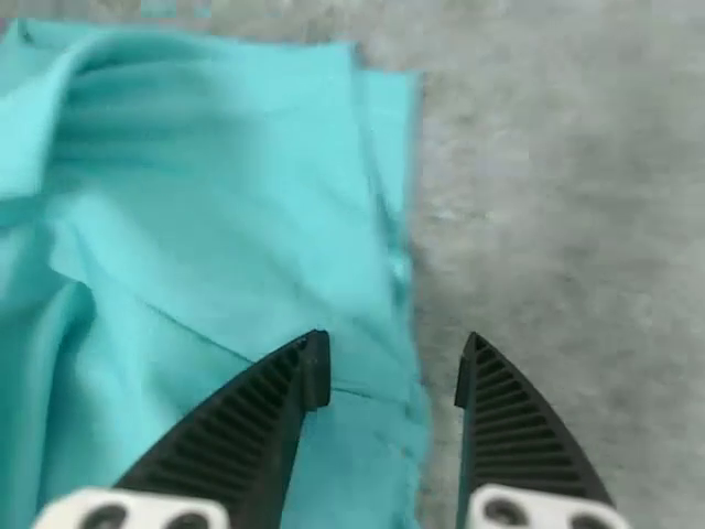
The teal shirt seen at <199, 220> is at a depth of 13.9 cm.
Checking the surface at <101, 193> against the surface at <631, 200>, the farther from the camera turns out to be the surface at <631, 200>.
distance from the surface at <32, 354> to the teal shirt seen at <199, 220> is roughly 6.0 cm
